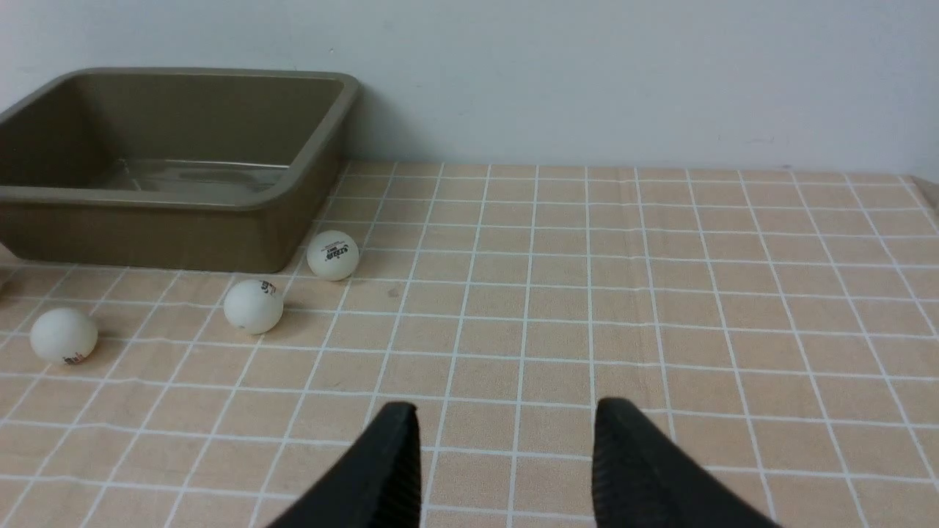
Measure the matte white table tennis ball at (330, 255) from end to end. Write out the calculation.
Physical size ≈ 3.9 cm
Edge pixels: (307, 255), (359, 255)
Apparent size = 359 - 307 = 52 px
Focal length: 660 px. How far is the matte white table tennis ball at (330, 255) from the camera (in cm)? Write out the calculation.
Depth = focal length * physical size / apparent size = 660 * 3.9 / 52 = 49.5 cm
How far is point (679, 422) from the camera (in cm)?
41.8
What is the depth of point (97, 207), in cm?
49.8
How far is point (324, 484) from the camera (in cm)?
8.7
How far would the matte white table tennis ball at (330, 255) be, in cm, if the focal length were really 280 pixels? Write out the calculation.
Depth = focal length * physical size / apparent size = 280 * 3.9 / 52 = 21.0 cm
